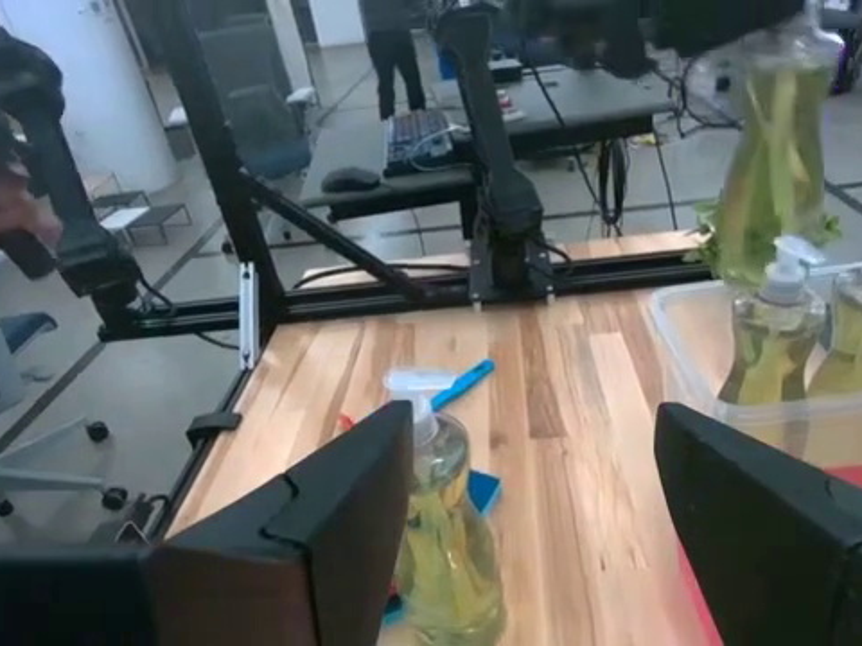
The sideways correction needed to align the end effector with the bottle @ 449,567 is 2.9 centimeters to the left.
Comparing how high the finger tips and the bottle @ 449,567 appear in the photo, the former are higher.
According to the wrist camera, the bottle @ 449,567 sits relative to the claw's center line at 21.5 centimeters down.
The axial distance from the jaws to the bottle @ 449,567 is 19.0 centimeters.
